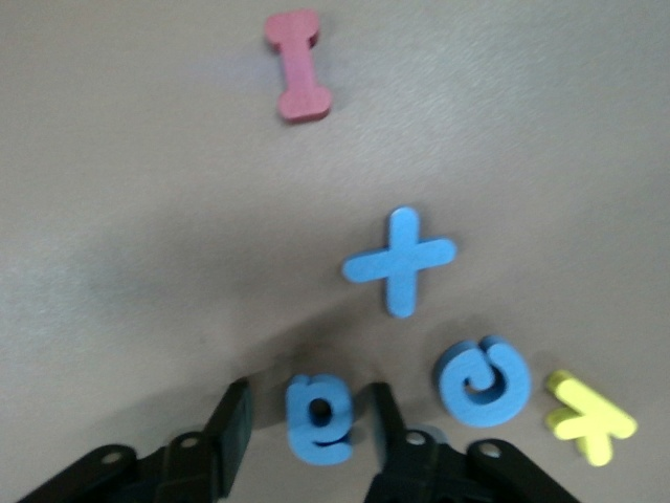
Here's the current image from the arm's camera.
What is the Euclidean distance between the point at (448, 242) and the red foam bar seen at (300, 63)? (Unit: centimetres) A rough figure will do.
8 cm
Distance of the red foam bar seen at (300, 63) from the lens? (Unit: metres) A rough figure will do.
0.13 m
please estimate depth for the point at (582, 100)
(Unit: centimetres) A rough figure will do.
14 cm
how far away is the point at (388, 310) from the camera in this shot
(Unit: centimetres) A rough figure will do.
15 cm
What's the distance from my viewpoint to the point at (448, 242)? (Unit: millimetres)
137 mm
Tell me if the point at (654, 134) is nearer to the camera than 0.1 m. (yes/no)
no
